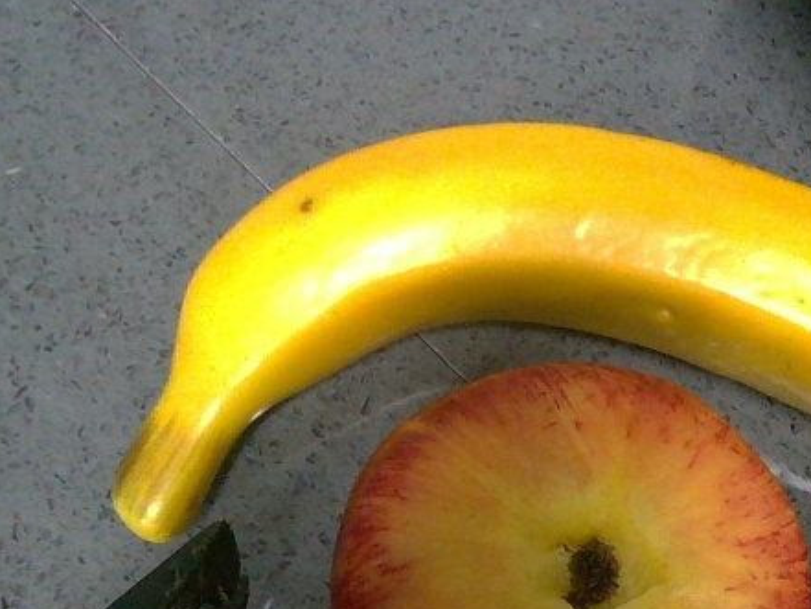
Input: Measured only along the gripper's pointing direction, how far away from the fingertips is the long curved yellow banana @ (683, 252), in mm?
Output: Looks like 51 mm.
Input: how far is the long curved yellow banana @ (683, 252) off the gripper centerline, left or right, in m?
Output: That's 0.031 m right.
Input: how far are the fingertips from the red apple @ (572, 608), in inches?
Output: Around 0.6 in to the red apple @ (572, 608).
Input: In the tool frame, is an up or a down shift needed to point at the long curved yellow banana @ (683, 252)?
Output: It's up in the gripper's frame.
